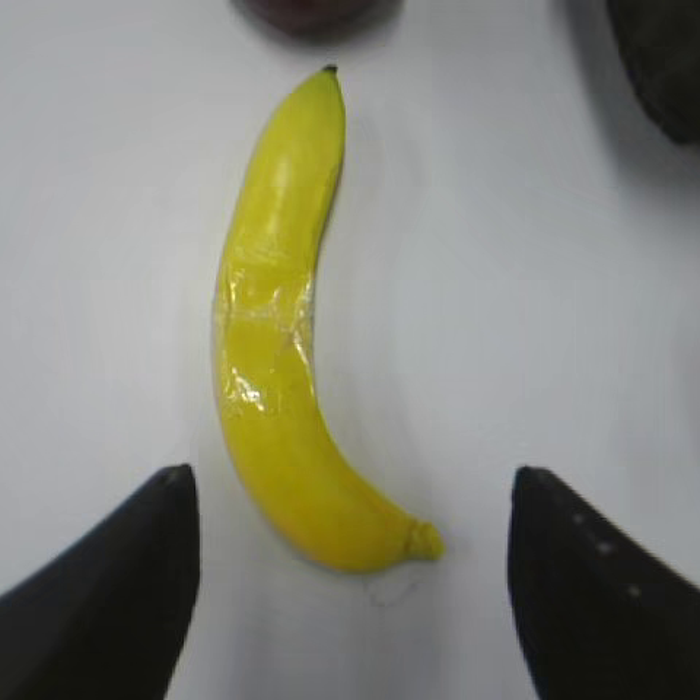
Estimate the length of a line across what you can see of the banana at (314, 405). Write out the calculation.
Physical span ≈ 14.7 cm
Edge pixels: (255, 145), (352, 572)
Span in the image = √((352 − 255)² + (572 − 145)²) = 438 px
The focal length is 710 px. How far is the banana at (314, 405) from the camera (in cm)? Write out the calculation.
Distance = focal length × physical span ÷ span in the image = 710 × 14.7 ÷ 438 = 23.8 cm
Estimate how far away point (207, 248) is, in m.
0.266
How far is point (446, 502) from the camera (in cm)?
26.3
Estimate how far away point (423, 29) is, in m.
0.282
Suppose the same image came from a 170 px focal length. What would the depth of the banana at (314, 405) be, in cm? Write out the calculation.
Distance = focal length × physical span ÷ span in the image = 170 × 14.7 ÷ 438 = 5.7 cm
